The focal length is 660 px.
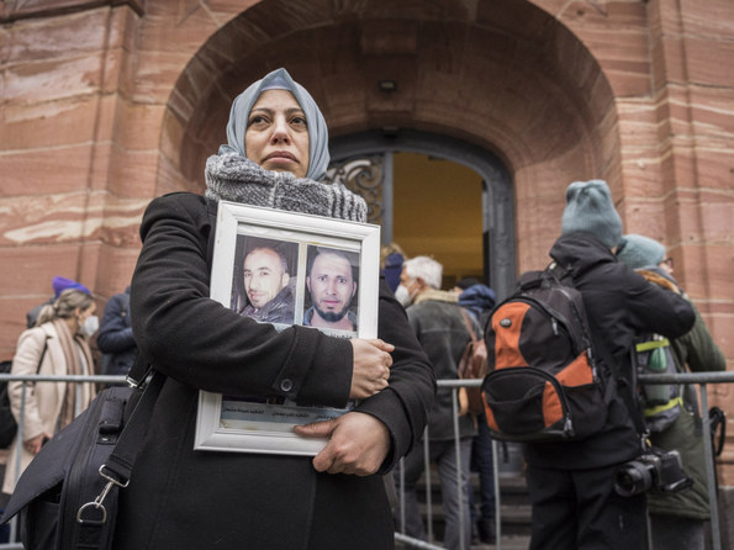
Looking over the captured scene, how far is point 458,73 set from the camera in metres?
7.33

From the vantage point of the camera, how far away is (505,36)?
6.87 m

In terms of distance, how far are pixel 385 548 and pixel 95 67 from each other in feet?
19.6

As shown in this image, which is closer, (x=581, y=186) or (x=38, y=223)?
(x=581, y=186)

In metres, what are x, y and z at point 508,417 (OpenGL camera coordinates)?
(0.56, -0.56, -2.62)

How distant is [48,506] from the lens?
119 centimetres

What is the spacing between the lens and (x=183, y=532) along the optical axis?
1121 mm

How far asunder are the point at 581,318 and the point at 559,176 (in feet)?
15.2

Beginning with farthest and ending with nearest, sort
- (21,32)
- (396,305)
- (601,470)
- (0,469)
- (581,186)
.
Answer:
1. (21,32)
2. (0,469)
3. (581,186)
4. (601,470)
5. (396,305)

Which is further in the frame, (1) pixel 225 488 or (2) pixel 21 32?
(2) pixel 21 32

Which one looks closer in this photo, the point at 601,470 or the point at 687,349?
the point at 601,470

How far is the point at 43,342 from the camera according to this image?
427 cm

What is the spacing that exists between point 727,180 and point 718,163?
16 cm

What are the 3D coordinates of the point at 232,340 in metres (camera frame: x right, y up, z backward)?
(-0.23, -0.11, -1.13)

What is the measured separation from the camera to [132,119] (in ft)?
20.3

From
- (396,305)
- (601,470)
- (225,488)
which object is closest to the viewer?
(225,488)

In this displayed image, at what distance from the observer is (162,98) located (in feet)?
20.4

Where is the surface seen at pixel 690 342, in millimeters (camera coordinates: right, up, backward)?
(1679, -349, -3465)

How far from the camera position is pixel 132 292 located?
1.23m

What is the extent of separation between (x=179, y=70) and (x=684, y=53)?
460cm

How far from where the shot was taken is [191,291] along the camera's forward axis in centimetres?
117

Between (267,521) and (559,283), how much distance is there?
2026 millimetres

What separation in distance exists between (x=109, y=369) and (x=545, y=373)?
11.4 ft
